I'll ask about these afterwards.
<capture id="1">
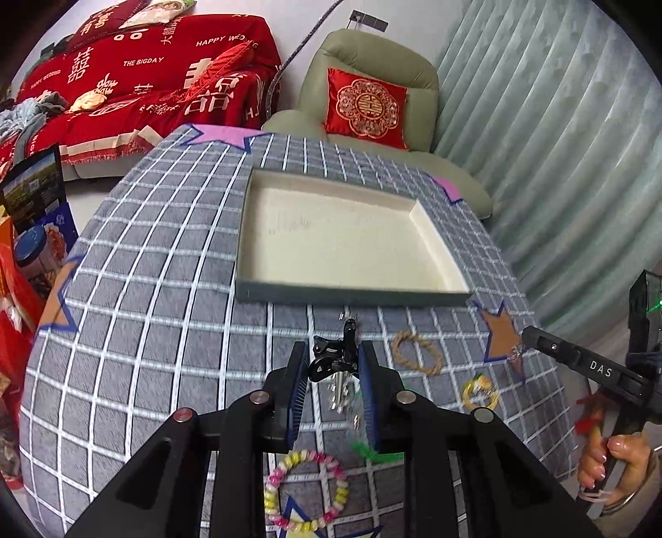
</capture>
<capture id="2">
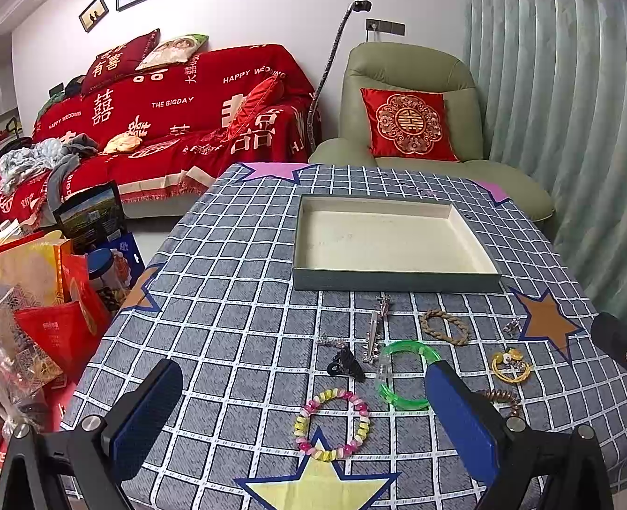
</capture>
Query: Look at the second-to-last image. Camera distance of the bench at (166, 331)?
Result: 18.8 centimeters.
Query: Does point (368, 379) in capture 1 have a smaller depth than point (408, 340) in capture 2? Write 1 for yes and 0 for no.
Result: 1
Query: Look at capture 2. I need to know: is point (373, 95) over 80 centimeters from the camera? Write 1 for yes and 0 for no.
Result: 1
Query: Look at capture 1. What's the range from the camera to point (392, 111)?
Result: 99.4 centimeters.
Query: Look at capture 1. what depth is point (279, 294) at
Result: 22.9 centimeters.
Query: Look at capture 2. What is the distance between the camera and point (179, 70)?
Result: 143.3 centimeters.
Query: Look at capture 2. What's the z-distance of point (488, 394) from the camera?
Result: 23.3 centimeters.
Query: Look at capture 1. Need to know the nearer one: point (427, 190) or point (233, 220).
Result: Point (233, 220).
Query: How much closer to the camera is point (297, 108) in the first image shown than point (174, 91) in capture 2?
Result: 43.3 centimeters.
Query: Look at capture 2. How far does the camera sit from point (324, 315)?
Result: 33.0 centimeters.
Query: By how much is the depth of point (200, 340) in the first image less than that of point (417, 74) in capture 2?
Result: 103.0 centimeters.
